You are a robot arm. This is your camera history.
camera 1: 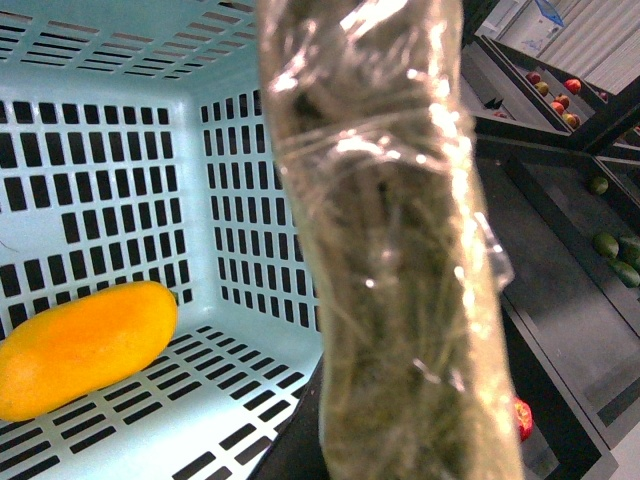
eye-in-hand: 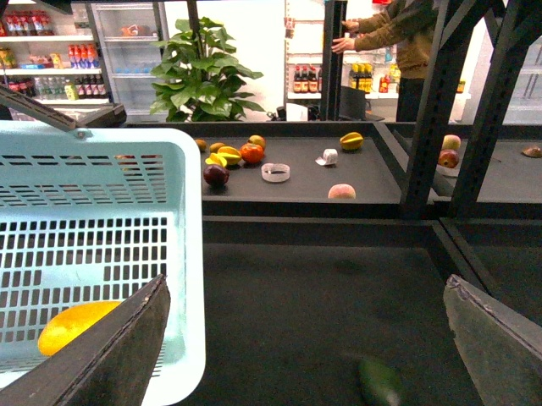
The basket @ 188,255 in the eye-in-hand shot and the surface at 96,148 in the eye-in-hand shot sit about 15.8cm from each other.
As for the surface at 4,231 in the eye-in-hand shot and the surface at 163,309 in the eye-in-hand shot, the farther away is the surface at 4,231 in the eye-in-hand shot.
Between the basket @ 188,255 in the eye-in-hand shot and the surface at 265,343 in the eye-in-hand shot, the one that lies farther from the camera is the surface at 265,343 in the eye-in-hand shot.
